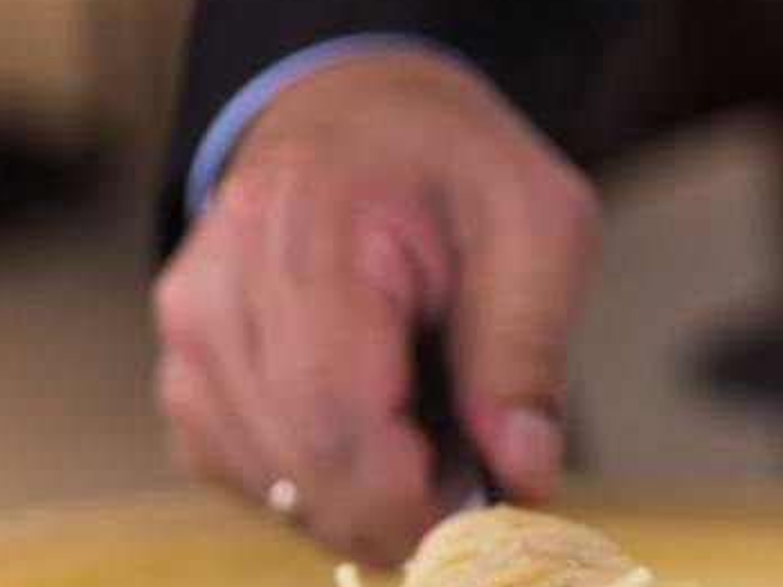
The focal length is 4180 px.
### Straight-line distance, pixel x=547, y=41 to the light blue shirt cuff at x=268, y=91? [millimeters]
roughly 65mm

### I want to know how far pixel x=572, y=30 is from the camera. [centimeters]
That's 89.3cm.

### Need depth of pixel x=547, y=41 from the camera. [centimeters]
Maybe 88.7cm.

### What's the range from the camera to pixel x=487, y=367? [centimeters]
Roughly 80.9cm.

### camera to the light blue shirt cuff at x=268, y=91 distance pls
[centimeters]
I'd say 86.1cm.

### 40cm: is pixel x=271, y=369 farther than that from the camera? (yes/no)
yes

